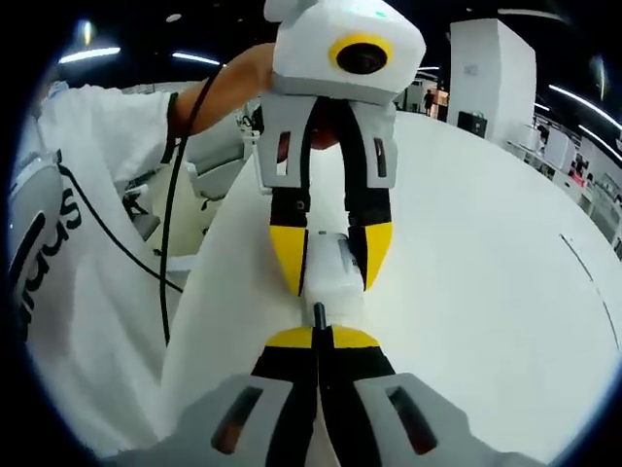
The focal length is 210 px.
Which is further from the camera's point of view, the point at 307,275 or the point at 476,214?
the point at 476,214

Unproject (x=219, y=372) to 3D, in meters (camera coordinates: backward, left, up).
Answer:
(-0.099, 0.066, -0.088)

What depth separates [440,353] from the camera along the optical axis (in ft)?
0.341

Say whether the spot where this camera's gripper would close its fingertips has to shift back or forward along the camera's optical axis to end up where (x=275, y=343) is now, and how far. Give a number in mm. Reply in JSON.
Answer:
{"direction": "back", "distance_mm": 43}

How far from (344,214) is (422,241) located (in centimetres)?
9.1

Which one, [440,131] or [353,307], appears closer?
[353,307]

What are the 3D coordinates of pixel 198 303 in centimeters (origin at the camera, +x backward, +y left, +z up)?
(-13.9, 10.0, -5.4)

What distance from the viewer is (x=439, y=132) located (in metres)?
0.725

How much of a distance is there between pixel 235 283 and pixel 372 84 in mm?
173

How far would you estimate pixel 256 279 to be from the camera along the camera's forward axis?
16.0cm

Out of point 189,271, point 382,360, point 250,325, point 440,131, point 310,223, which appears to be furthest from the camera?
point 440,131

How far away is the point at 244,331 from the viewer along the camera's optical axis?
0.408ft

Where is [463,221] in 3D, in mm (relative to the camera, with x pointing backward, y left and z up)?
(-216, -180, 20)

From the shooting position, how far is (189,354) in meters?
0.105

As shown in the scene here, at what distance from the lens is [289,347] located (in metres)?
0.082

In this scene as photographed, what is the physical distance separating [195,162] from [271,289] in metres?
1.311

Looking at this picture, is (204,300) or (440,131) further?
(440,131)

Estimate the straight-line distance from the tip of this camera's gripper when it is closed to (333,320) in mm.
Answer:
4

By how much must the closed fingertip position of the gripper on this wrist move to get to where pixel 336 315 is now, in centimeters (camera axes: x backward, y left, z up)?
(-0.3, 0.1, 0.2)

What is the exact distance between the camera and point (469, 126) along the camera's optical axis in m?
1.876

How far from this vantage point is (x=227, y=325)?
0.127 metres

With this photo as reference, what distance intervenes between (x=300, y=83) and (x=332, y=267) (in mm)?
114

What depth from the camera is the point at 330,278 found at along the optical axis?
0.127 metres

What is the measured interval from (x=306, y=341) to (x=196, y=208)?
6.441ft

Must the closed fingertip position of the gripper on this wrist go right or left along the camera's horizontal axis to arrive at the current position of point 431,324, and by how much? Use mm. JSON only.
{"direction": "right", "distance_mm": 68}

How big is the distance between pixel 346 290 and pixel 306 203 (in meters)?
0.058

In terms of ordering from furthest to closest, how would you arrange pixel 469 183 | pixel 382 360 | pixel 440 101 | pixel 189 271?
pixel 440 101 → pixel 189 271 → pixel 469 183 → pixel 382 360
